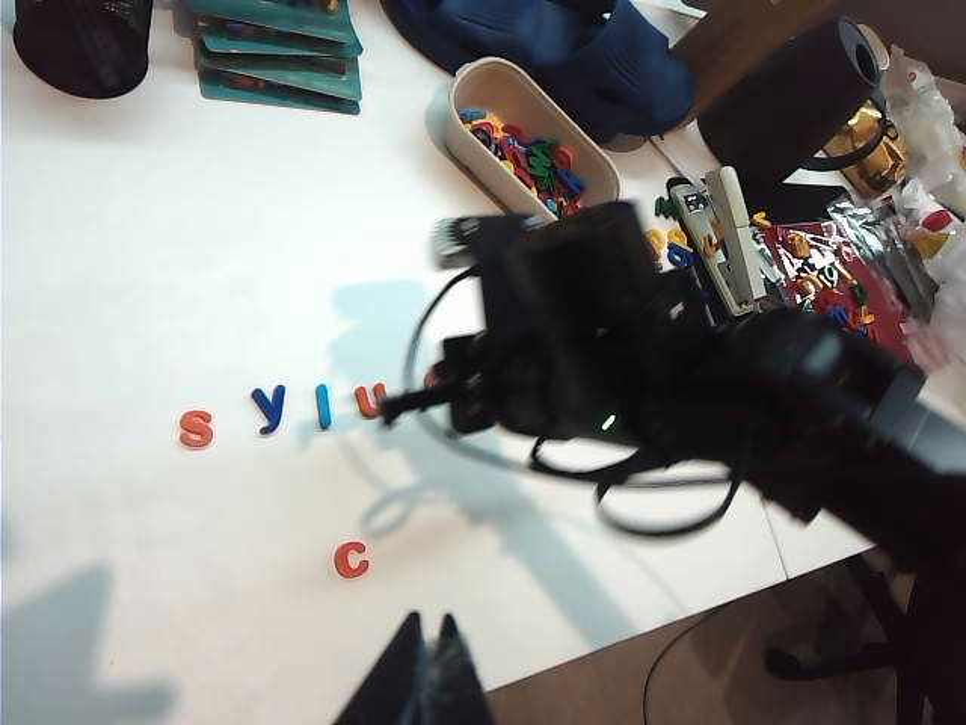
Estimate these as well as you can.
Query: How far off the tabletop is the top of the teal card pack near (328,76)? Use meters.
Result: 0.016
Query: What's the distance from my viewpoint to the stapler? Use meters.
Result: 0.767
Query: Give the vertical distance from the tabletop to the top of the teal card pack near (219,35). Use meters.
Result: 0.033
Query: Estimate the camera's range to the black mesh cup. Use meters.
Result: 0.478
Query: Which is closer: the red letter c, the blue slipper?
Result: red letter c
